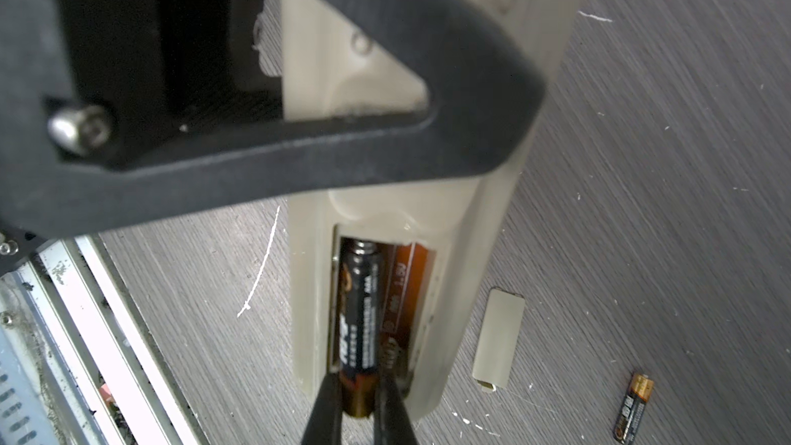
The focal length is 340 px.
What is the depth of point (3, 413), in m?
0.252
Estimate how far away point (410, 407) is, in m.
0.102
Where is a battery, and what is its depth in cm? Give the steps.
Pixel: (641, 385)
Endpoints: (620, 442), (645, 374)
Size in the image = √((645 − 620)² + (442 − 374)²) = 72 px
Actual size ≈ 4.5 cm
Depth = focal length × actual size ÷ size in the image = 340 × 4.5 ÷ 72 = 21.2 cm
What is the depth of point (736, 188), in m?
0.220
